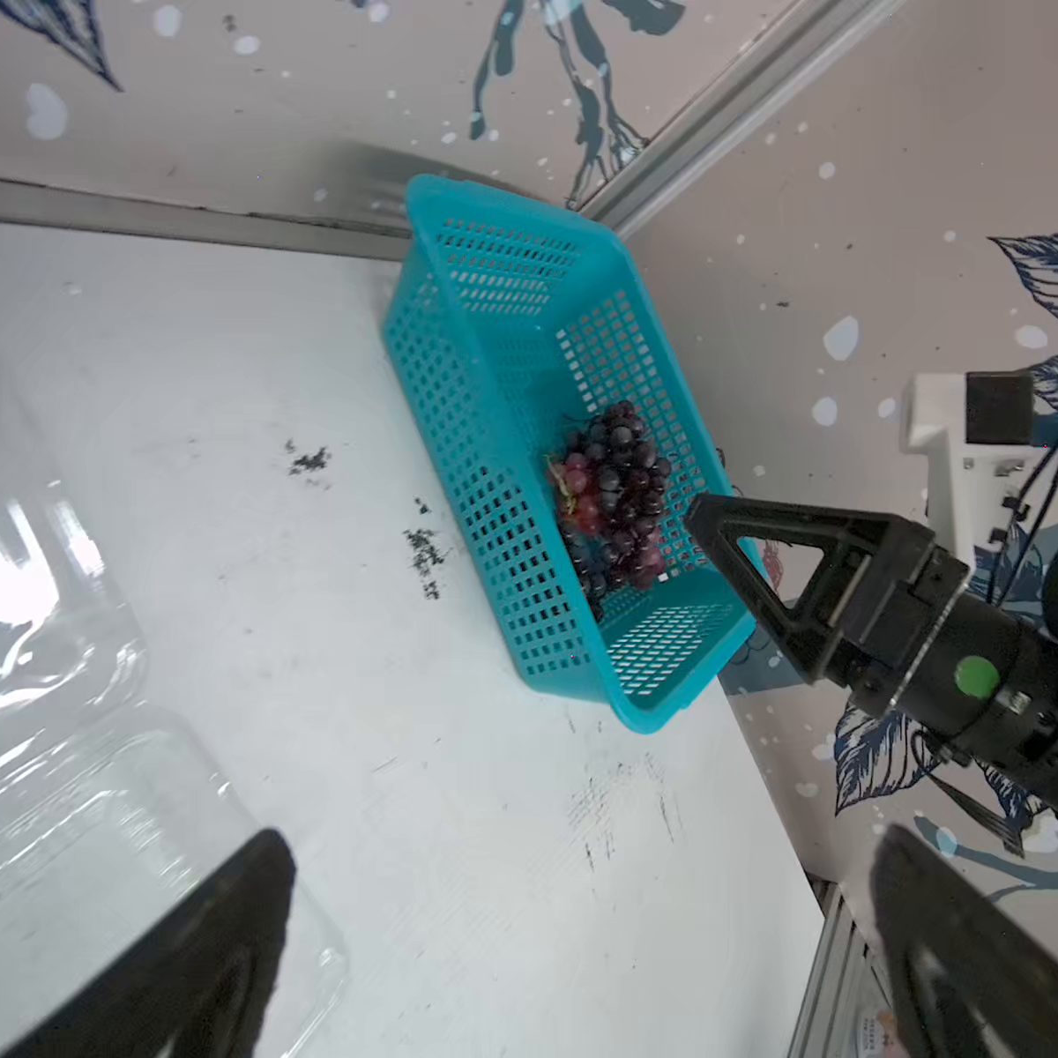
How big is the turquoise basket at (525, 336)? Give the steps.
Physical span ~ 35.2 cm
Edges: (463, 182), (678, 710)
Span in pixels = sqrt((678 - 463)**2 + (710 - 182)**2) = 570 px
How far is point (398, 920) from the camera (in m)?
0.315
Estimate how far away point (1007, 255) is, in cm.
44.8
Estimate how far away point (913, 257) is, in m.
0.485
